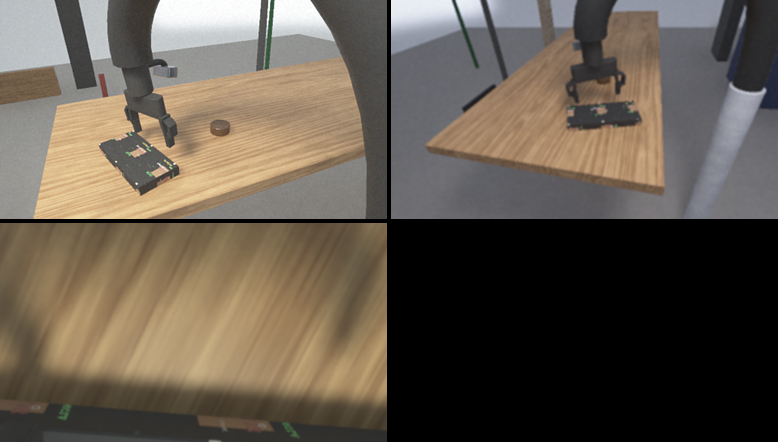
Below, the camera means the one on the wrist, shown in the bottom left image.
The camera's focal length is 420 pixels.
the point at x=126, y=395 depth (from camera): 16.2 cm
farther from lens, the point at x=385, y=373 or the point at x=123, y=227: The point at x=385, y=373
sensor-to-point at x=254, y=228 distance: 15.3 cm
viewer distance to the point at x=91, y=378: 15.9 cm
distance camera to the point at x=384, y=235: 15.8 cm
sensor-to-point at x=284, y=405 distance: 17.0 cm
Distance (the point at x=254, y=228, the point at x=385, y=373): 8.0 cm
